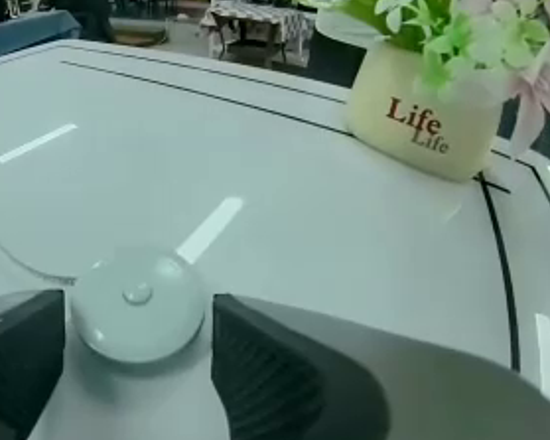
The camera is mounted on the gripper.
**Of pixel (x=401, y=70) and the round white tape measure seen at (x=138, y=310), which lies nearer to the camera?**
the round white tape measure seen at (x=138, y=310)

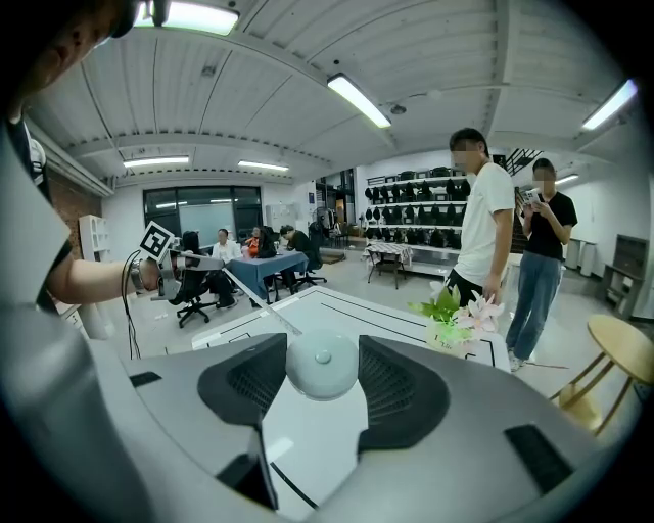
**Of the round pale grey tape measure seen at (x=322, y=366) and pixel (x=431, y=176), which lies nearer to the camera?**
the round pale grey tape measure seen at (x=322, y=366)

